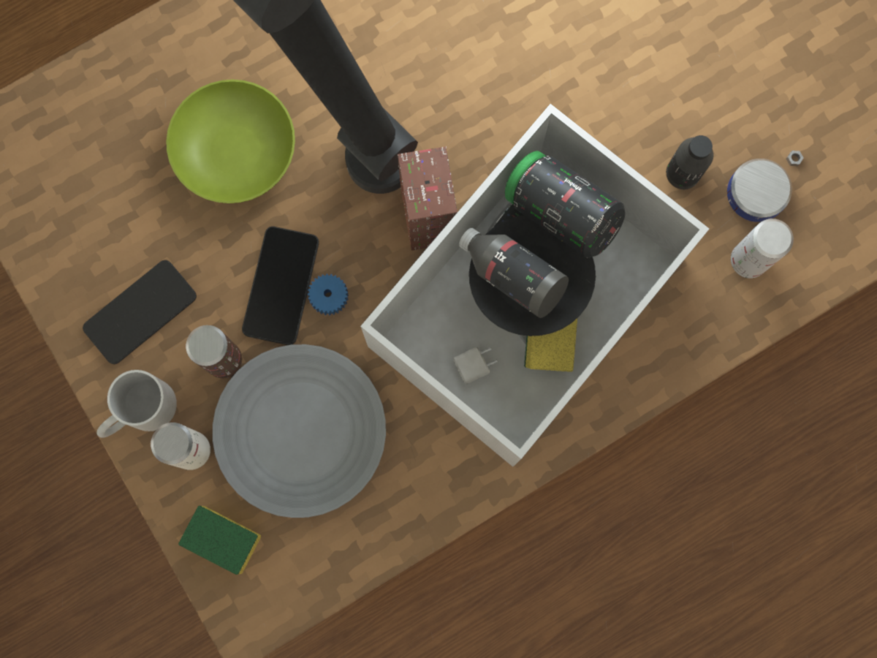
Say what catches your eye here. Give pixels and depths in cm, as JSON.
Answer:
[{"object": "mug", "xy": [138, 403], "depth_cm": 172.1}, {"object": "can", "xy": [180, 446], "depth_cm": 158.1}]

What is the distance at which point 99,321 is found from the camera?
1736 millimetres

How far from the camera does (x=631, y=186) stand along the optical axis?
1637mm

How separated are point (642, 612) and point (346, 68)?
1.488 metres

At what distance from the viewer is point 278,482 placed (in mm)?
1701

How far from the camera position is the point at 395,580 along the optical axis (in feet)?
8.018

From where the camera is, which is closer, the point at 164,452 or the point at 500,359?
the point at 164,452

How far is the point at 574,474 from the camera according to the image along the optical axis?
2.479 metres

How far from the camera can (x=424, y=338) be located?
1737mm

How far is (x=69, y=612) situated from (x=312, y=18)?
1.664 metres

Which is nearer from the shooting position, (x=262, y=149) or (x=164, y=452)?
(x=164, y=452)

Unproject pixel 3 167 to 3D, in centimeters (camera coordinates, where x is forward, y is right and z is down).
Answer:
(178.1, -62.0, -23.0)

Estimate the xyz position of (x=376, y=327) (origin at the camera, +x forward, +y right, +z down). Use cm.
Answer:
(162.9, -8.1, -0.1)

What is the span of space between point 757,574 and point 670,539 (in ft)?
0.593

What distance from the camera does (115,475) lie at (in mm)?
2477

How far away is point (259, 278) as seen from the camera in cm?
174.6

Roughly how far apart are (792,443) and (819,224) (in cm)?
83.0
